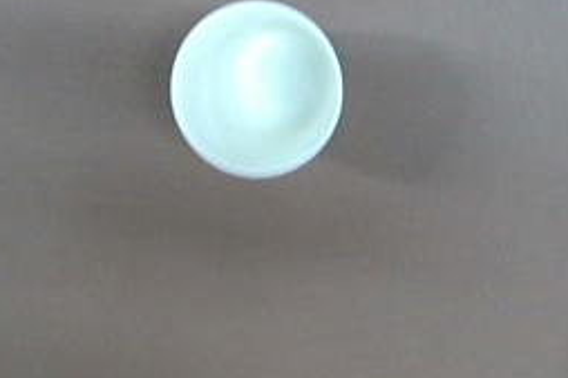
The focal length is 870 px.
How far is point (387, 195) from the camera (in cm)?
46.0
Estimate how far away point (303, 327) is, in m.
0.473
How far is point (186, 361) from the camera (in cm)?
48.3
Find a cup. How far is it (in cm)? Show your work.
Pixel: (256, 90)
Edge pixels: (256, 1), (256, 177)
Span in the image = 177 - 1 = 176 px
Real span ≈ 7.8 cm
Distance from the camera = focal length · real span / span in the image = 870 · 7.8 / 176 = 38.6 cm
